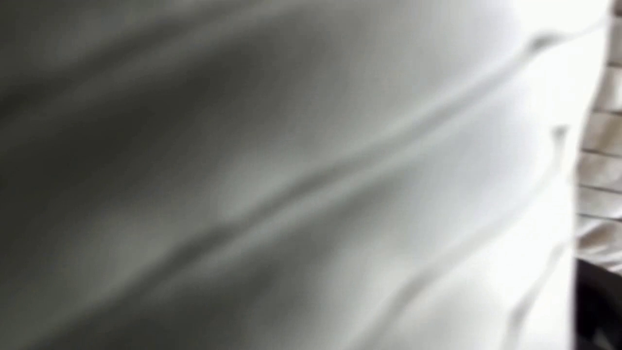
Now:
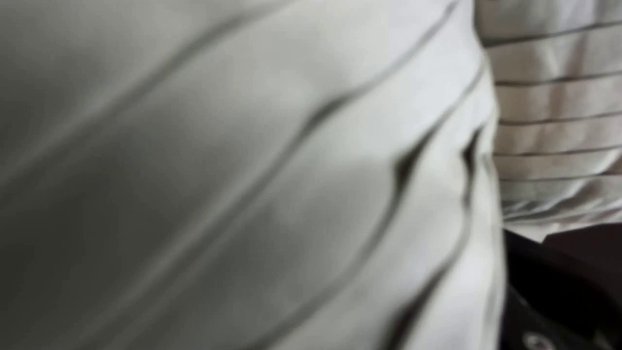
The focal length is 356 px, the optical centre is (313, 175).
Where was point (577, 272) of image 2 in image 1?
on the gripper
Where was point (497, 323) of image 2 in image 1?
on the gripper
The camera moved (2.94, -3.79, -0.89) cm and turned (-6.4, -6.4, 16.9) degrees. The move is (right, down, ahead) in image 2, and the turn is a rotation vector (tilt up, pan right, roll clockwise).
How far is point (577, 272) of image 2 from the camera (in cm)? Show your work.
Match in image 1: it moves with the camera, so can't triangulate
Estimated depth ≈ 10.1 cm
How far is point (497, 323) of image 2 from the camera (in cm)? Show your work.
Match in image 1: it moves with the camera, so can't triangulate
Estimated depth ≈ 7.6 cm
